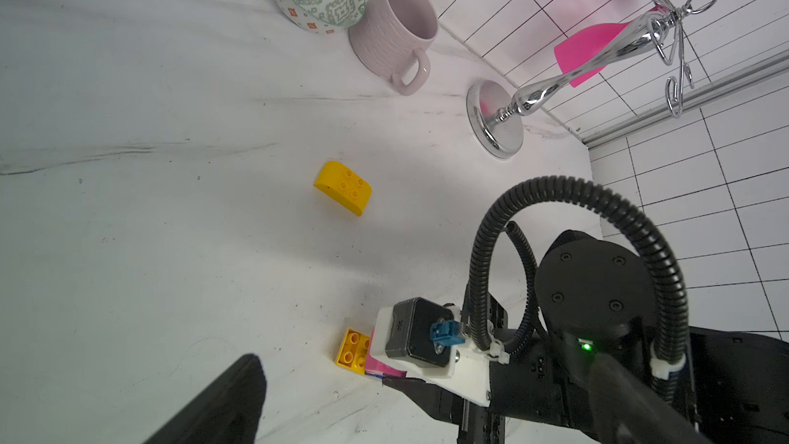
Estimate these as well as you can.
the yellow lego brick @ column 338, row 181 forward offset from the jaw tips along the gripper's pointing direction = 26 centimetres
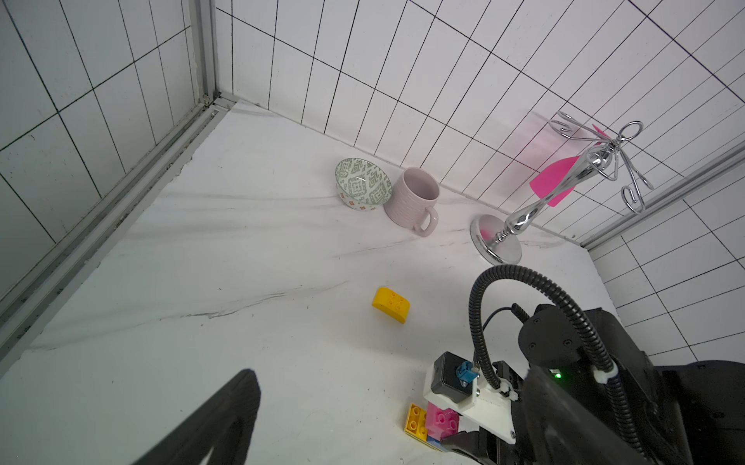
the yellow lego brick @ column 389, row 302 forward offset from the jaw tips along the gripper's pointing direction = 28 centimetres
